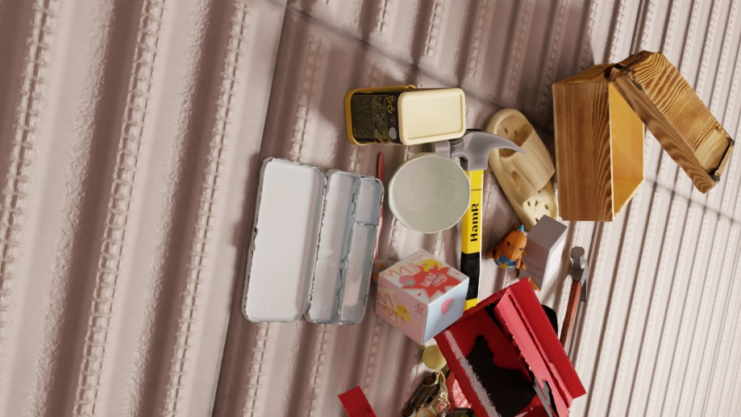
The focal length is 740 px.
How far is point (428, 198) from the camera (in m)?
1.020
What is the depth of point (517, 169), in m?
1.206
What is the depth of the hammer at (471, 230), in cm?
116.5
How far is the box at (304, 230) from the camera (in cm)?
95.5
